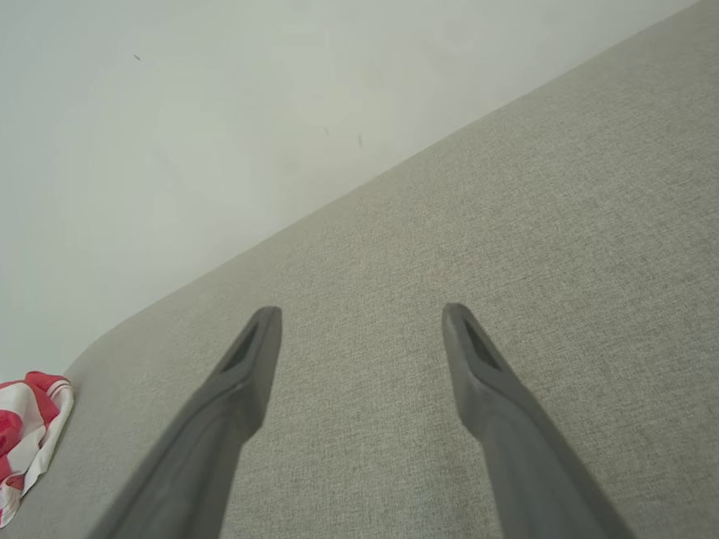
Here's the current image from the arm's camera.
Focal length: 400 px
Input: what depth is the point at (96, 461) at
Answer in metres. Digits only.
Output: 0.340
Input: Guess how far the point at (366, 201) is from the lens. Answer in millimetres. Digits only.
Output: 401
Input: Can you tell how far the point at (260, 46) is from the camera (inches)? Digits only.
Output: 20.9
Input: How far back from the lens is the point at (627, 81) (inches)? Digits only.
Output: 11.8
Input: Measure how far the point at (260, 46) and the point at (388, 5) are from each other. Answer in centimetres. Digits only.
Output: 16.6
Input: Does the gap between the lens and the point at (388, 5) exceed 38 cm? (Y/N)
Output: Y
